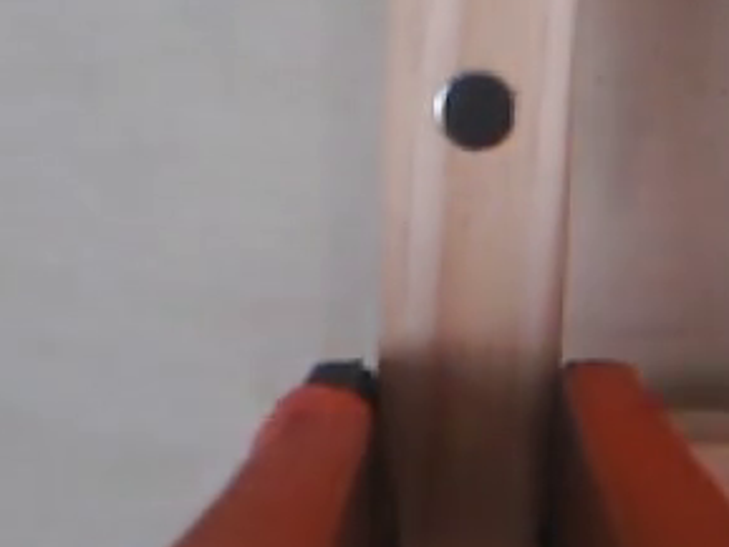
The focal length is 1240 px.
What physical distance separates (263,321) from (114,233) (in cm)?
2.2

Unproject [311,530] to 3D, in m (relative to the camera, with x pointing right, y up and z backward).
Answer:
(-0.003, -0.017, -0.086)

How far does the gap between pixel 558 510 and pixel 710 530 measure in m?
0.012

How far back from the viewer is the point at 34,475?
17.3 cm

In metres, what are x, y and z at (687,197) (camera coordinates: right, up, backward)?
(0.041, 0.009, -0.154)

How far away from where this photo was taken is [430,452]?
0.099 meters

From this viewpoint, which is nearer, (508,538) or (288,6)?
(508,538)

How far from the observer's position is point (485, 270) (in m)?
0.105

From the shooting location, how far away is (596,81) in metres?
0.148

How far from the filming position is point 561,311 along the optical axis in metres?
0.108

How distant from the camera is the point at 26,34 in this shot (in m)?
0.148

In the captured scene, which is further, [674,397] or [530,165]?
[674,397]

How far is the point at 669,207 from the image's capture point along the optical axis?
15.5 cm

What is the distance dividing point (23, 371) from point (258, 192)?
3.9 centimetres

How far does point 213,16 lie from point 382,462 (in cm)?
6.9

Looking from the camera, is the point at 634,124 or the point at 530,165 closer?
the point at 530,165

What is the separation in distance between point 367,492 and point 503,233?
0.025 metres

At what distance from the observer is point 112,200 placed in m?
0.156

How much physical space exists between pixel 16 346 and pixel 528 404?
0.082m

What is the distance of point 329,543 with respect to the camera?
0.085 meters

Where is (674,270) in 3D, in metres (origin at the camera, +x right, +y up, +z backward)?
(0.040, 0.000, -0.158)
